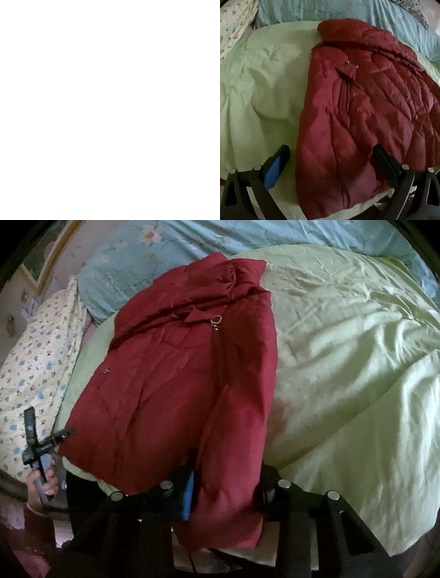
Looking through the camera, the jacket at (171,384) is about 0.218 m away.
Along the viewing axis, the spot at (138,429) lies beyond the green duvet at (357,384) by 0.080 m.
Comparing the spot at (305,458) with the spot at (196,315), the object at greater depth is the spot at (196,315).
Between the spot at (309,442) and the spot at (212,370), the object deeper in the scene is the spot at (212,370).
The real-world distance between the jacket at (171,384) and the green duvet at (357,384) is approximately 0.217 m.
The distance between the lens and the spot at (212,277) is 0.284 m.
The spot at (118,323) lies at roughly 0.381 m from the camera.
